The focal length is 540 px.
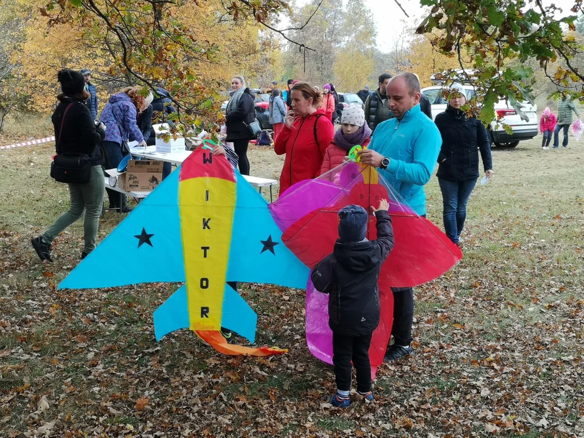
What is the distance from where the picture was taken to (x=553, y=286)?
19.7ft

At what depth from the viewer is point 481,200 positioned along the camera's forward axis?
401 inches

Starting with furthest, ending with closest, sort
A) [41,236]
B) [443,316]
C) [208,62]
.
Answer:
[208,62], [41,236], [443,316]

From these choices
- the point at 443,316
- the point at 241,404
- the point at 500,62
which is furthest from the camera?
the point at 443,316

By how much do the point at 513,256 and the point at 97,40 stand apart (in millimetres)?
9574

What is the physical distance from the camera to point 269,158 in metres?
15.8

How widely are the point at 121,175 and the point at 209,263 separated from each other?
4470 mm

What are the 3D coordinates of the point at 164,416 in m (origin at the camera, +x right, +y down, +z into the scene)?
(-0.84, 1.31, 3.58)

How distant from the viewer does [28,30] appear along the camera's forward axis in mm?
13883

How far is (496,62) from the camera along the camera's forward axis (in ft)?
10.1

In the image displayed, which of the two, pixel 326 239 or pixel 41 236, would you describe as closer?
pixel 326 239

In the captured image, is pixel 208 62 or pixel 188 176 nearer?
pixel 188 176

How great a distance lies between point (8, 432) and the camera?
3.35 meters

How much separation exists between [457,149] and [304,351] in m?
3.27

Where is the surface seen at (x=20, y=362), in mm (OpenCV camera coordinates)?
(-2086, 1107, 4160)

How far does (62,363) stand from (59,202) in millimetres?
5999

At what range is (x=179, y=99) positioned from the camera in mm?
4711

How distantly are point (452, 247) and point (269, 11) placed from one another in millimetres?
2431

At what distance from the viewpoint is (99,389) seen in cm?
384

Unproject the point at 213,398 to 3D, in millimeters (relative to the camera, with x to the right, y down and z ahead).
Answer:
(-552, 1259, 3785)

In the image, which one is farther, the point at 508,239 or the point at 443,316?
the point at 508,239

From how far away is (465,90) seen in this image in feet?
53.5

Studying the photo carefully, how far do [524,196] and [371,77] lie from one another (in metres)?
38.8
